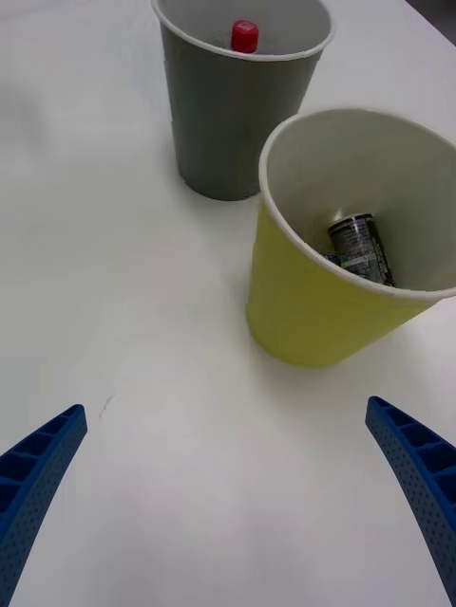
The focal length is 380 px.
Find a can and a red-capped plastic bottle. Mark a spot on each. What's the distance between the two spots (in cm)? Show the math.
Can: pixel (361, 248), depth ≈ 40.2 cm
Red-capped plastic bottle: pixel (244, 36), depth ≈ 42.4 cm
Offset in the image plane ≈ 27.9 cm
Depth offset = 42.4 − 40.2 = 2.2 cm
Total distance = √(offset in the image plane² + depth offset²) = √(27.9² + 2.2²) = 28.0 cm
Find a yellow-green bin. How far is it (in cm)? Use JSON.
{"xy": [313, 304], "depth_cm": 30.8}
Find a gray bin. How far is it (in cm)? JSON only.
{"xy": [229, 115], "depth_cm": 43.9}
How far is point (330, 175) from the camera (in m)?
0.41
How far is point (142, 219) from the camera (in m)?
0.53
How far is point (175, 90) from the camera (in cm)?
45.1
